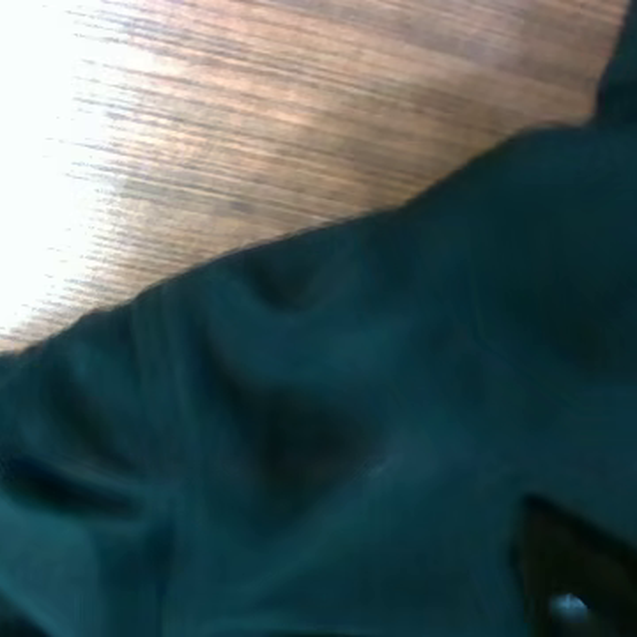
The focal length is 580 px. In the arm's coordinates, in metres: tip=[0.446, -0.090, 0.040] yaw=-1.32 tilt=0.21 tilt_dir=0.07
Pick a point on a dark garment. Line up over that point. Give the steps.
Dark garment: at (243, 466)
Where the gripper would land: (230, 420)
Gap right in the image ≈ 0.003 m
Gap up in the image ≈ -0.012 m
Image right, in the arm's axes = (cos(yaw), sin(yaw)) = (cos(-1.32), sin(-1.32)) = (0.248, -0.969)
Image up, in the arm's axes = (-sin(yaw), cos(yaw)) = (0.969, 0.248)
Move = gap right × image right + gap up × image up = 0.003 × (0.248, -0.969) + (-0.012) × (0.969, 0.248) = (-0.011, -0.006) m
Goal = tip + move = (0.446, -0.090) + (-0.011, -0.006) = (0.435, -0.096) m
Distance to move = √((-0.011)² + (-0.006)²) = 0.013 m
Already lined up (within 0.02 m)? 0.013 < 0.02, so yes
